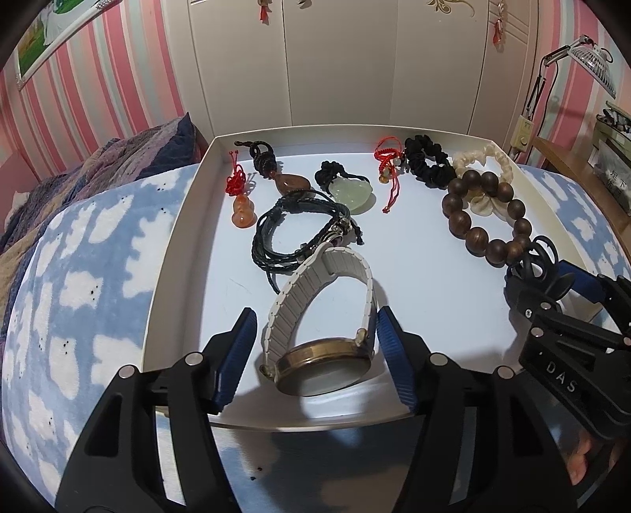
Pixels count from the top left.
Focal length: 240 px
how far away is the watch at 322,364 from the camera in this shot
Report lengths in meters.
0.087 m
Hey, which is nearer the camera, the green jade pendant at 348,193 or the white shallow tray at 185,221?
the white shallow tray
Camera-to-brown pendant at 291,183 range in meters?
0.196 m
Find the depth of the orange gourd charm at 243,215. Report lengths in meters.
0.181 m
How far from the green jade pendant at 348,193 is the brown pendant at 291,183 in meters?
0.048 m
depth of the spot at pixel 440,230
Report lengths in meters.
0.178 m
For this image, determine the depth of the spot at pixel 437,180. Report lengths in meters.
0.206 m
